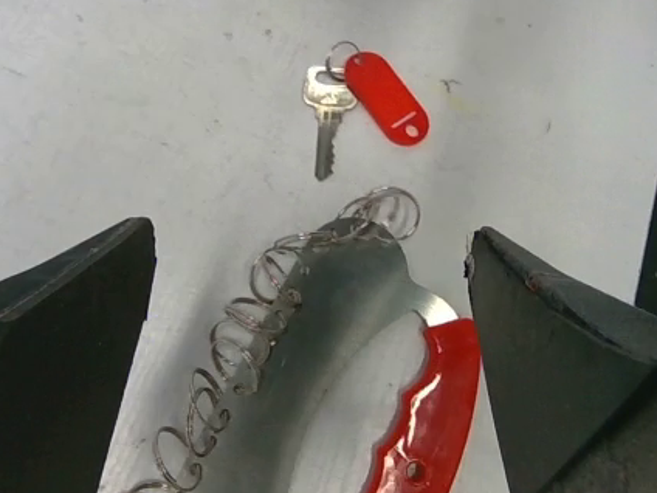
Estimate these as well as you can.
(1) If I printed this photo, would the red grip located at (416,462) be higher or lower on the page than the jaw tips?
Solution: The red grip located at (416,462) is lower in the photo.
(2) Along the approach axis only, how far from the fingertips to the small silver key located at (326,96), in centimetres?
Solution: Roughly 11.2 centimetres.
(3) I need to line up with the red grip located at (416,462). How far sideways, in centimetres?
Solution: 3.8 centimetres right, more or less.
